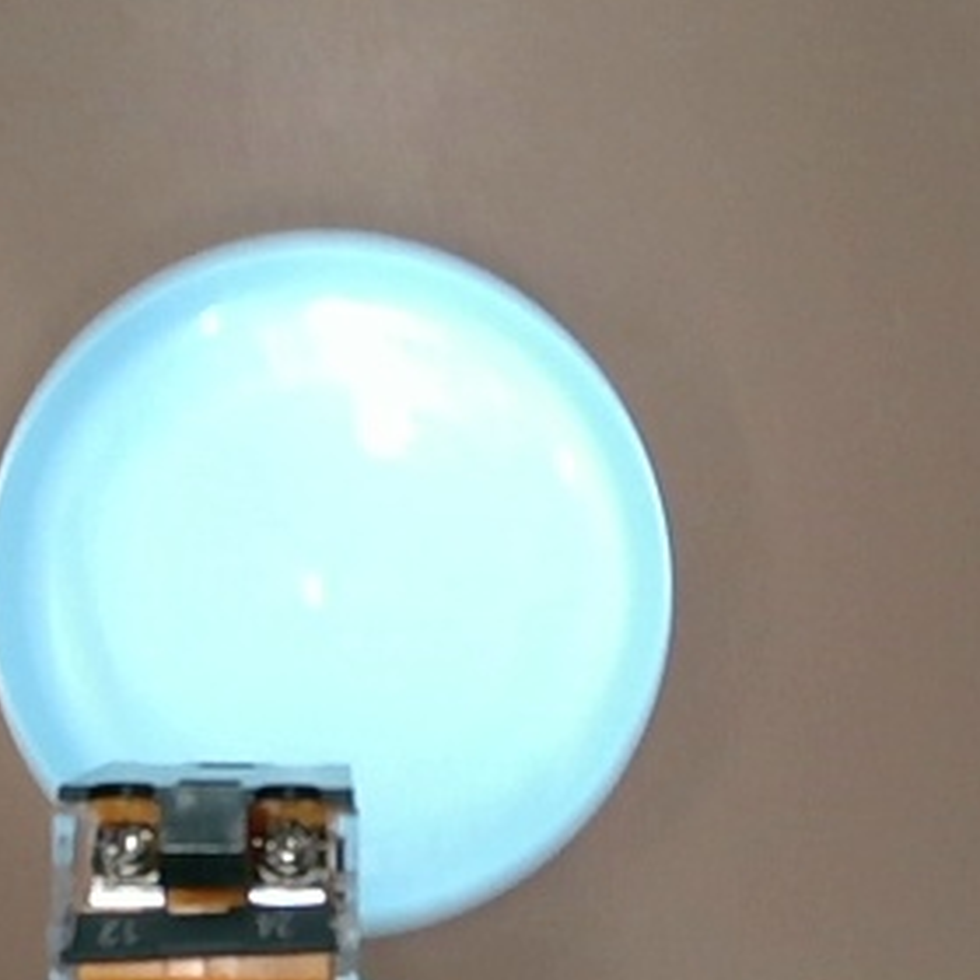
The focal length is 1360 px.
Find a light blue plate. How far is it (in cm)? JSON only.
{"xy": [330, 502], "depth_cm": 37.8}
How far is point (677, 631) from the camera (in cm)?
38.1
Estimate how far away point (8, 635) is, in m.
0.372
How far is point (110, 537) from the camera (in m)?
0.380
